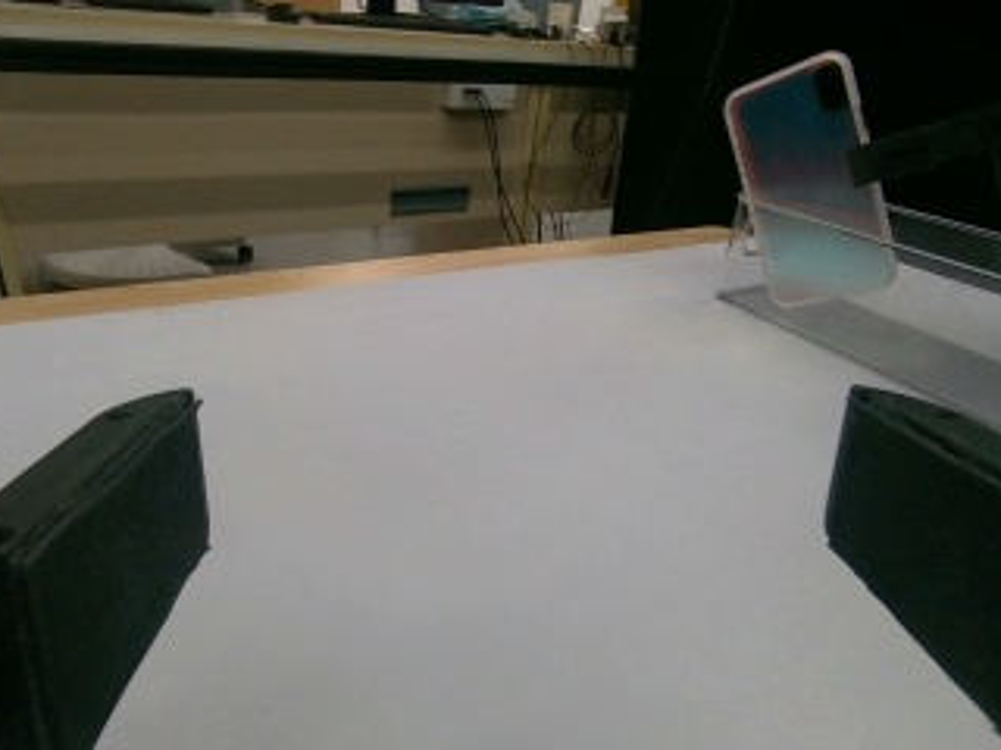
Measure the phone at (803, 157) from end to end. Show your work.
Actual size ≈ 14.4 cm
Edge pixels: (783, 71), (837, 296)
Size in pixels = √((837 − 783)² + (296 − 71)²) = 231 px
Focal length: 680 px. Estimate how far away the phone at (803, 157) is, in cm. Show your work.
Depth = focal length × actual size / size in pixels = 680 × 14.4 / 231 = 42.4 cm
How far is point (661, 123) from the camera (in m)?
1.347
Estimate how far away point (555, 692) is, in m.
0.190
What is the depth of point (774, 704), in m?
0.190
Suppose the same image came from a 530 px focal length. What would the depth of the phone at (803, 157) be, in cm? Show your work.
Depth = focal length × actual size / size in pixels = 530 × 14.4 / 231 = 33.0 cm
